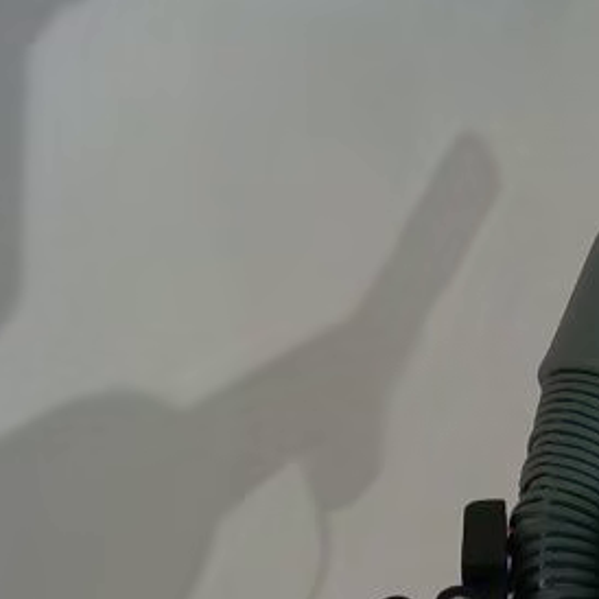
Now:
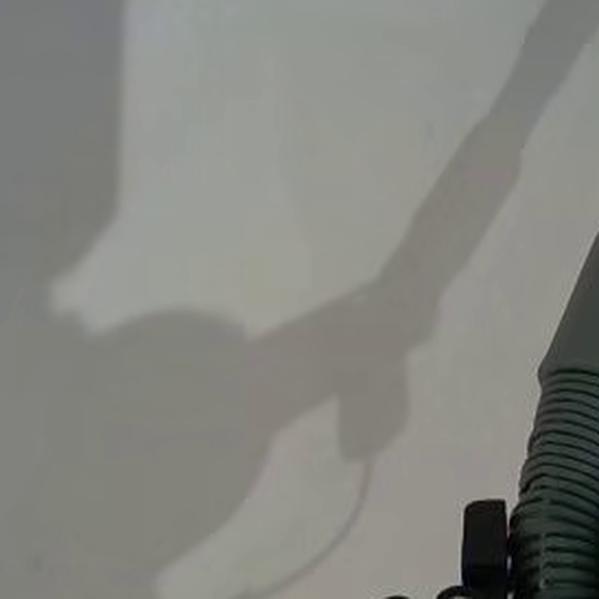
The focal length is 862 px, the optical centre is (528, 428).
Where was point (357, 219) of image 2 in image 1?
[263, 9]
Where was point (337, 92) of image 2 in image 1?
out of view
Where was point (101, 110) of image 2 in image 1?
out of view
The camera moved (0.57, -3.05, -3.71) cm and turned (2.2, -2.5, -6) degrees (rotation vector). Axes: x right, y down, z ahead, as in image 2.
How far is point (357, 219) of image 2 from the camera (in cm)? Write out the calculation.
Match in image 1: (263, 9)
Lens distortion: small
Corrected for the turn = (263, 9) rotated by (-2.2, 2.5, 6) degrees = (350, 31)
Shift in y = 31 - 219 = -188 px
Pixels from centre = 31 - 428 = -397 px
Depth = (focal length × move down - pixels from centre × move ahead) / shift = (862 × (-3.05) - (-397) × (-3.71)) / (-188) = (-2629.1 - 1472.87) / (-188) = -4101.97 / (-188) = 21.8 cm
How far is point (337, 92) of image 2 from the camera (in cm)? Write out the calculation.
Match in image 1: out of view, so can't triangulate
Estimated depth ≈ 20.0 cm
